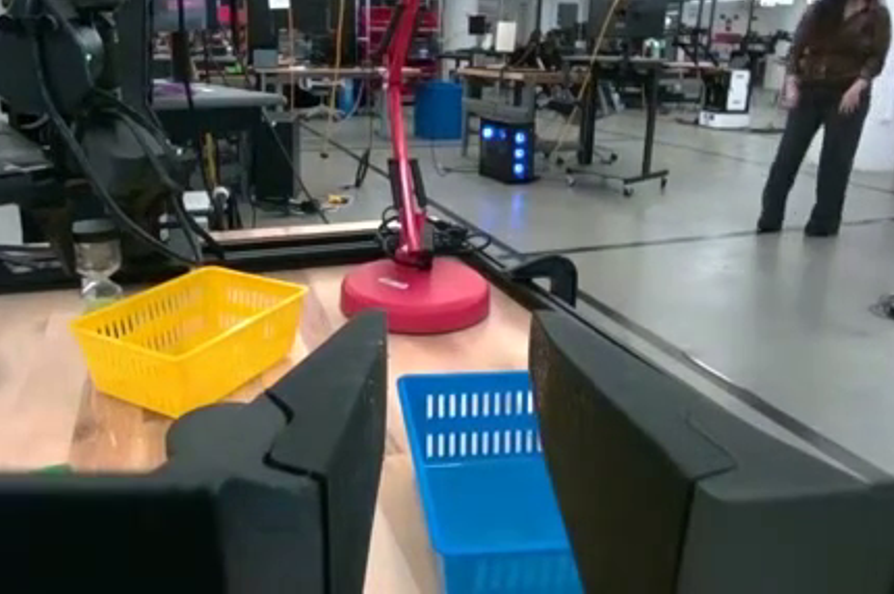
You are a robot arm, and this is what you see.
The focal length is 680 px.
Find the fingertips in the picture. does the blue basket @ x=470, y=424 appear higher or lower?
In the picture, the blue basket @ x=470, y=424 appears lower than the fingertips.

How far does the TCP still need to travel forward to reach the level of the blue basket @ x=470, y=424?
Approx. 25.3 centimetres.

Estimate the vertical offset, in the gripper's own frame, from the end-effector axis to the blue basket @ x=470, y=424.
Move 20.7 centimetres down.

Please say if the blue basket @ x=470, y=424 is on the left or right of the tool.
Hmm, right.

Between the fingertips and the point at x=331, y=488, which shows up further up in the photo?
The fingertips are further up in the photo.

